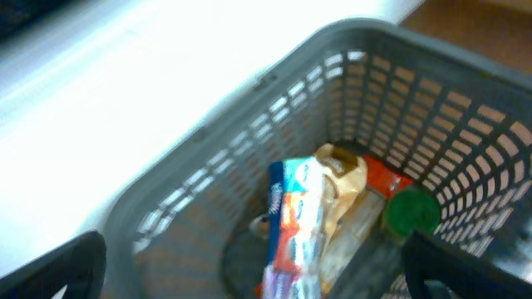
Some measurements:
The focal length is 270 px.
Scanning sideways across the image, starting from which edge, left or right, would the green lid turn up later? left
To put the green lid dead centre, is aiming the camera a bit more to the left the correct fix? no
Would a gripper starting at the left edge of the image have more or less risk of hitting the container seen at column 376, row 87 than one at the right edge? less
